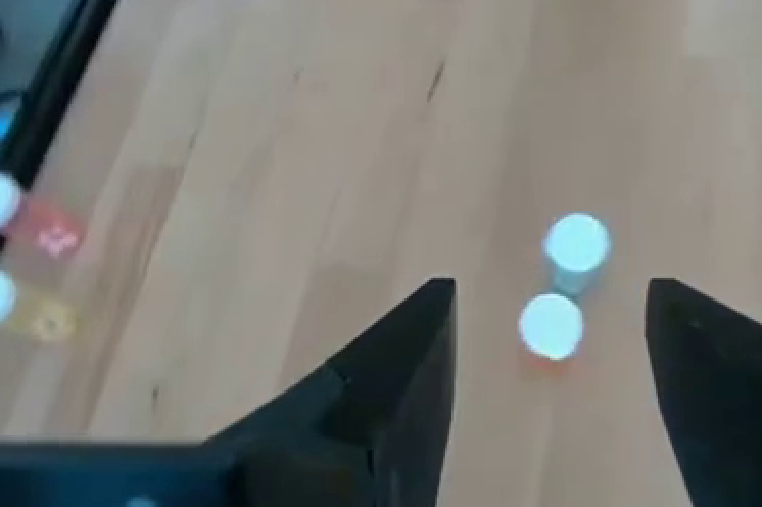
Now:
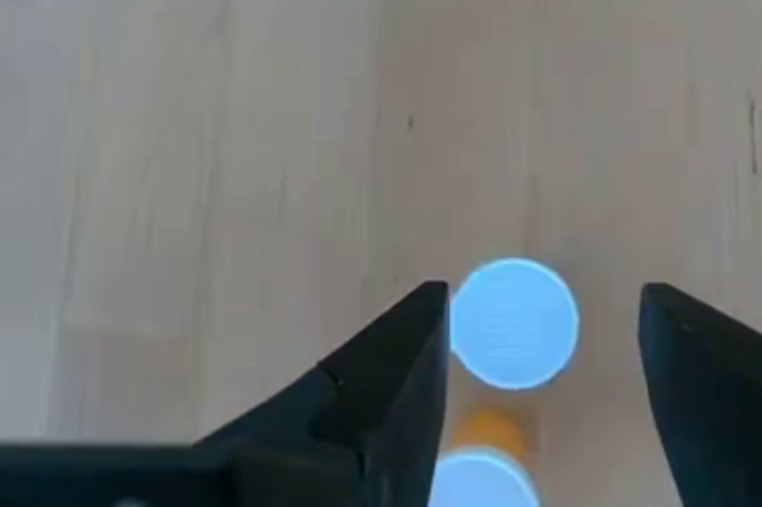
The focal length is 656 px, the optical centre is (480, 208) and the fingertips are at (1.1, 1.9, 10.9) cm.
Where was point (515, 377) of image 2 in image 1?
[576, 263]
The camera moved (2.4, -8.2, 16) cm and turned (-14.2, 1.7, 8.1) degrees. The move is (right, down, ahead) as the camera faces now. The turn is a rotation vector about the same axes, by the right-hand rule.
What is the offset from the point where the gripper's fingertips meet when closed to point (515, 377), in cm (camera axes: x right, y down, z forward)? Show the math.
Same point in image 1: (576, 263)
Lens distortion: small
With the camera's turn undone = (576, 263) rotated by (14.2, -1.7, -8.1) degrees = (552, 87)
Parallax in y = 87 - 377 = -290 px
Pixels from centre = 87 - 208 = -121 px
Depth = (focal length * move down - pixels from centre * move ahead) / parallax = (656 * (-8.2) - (-121) * 16) / (-290) = (-5379.2 - (-1936)) / (-290) = -3443.2 / (-290) = 11.9 cm
Right of the camera = (x - centre x) * depth / focal length = (515 - 480) * 11.9 / 656 = 0.6 cm
Down from the camera = (y - centre y) * depth / focal length = (377 - 208) * 11.9 / 656 = 3.1 cm
From the fingertips = (right, down, depth) - fingertips = (0.6, 3.1, 11.9) - (1.1, 1.9, 10.9) = (-0.5, 1.2, 1.0) cm
Between the fingers? maybe
